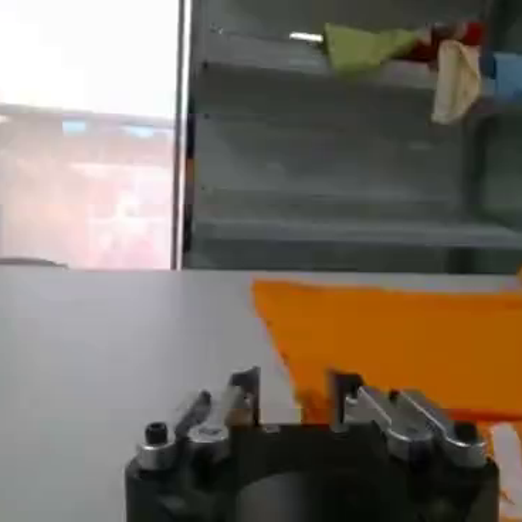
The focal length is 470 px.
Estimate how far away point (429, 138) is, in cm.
145.1
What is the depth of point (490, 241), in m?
1.18
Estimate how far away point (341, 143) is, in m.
1.40
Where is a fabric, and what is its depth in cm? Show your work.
Pixel: (457, 92)
Edge pixels: (454, 121), (463, 46)
Span in pixels = √((463 − 454)² + (121 − 46)²) = 76 px
Real span ≈ 15.9 cm
Depth = focal length × real span ÷ span in pixels = 470 × 15.9 ÷ 76 = 98.3 cm
